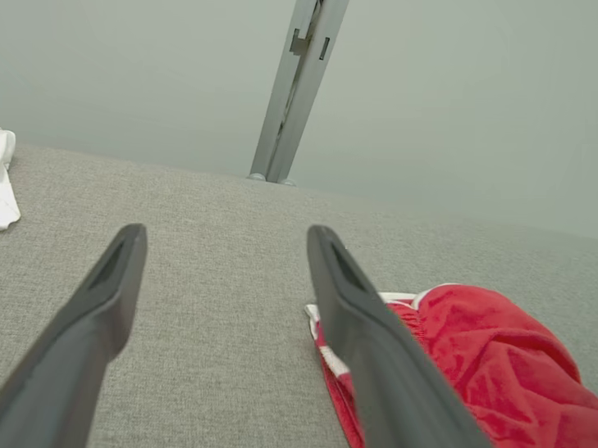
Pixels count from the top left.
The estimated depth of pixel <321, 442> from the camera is 20.6 cm.
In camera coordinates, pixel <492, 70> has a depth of 77.2 cm.
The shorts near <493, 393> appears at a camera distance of 21.3 cm.
